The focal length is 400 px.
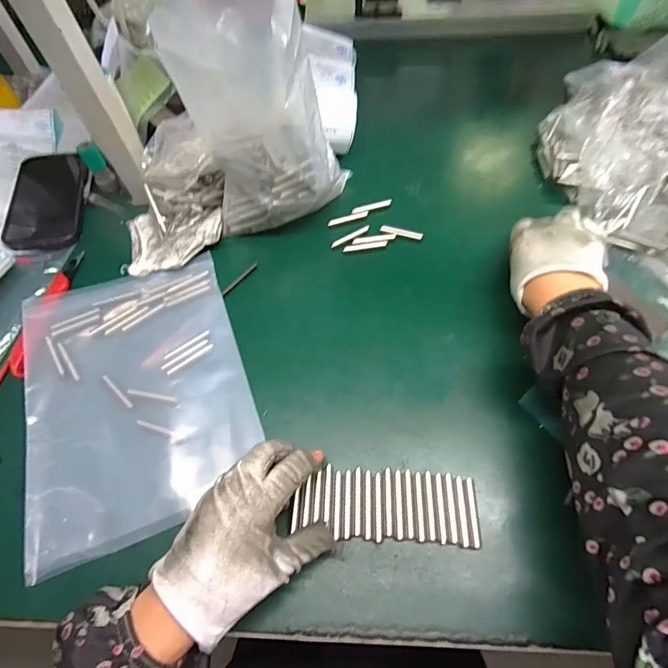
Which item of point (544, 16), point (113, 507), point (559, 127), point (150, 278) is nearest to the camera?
point (113, 507)

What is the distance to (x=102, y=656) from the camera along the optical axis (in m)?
0.230

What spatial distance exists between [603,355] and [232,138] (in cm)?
37.7

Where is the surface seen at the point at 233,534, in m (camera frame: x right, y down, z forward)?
(-0.063, 0.127, 0.255)

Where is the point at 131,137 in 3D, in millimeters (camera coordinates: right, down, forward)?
(-226, -220, 451)

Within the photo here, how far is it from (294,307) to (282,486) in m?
0.198

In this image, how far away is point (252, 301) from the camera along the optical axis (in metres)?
0.424

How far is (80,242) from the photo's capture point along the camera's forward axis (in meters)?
0.491

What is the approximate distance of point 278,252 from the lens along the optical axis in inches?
18.07

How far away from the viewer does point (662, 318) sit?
0.376 metres

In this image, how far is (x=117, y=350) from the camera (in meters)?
0.400

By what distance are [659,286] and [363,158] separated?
0.372m

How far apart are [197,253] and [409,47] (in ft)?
1.819

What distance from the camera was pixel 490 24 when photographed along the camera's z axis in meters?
0.695

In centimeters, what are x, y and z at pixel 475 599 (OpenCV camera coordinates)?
(9.9, 18.4, 27.7)

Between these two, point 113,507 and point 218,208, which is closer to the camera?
point 113,507

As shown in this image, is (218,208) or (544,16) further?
(544,16)

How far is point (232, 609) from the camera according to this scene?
24.7cm

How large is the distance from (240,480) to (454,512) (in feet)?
0.527

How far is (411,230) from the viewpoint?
45.5 centimetres

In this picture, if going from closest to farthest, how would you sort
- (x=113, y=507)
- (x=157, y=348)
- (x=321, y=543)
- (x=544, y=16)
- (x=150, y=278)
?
(x=321, y=543) < (x=113, y=507) < (x=157, y=348) < (x=150, y=278) < (x=544, y=16)

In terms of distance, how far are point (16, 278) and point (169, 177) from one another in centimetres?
20.2

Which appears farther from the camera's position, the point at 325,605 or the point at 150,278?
the point at 150,278
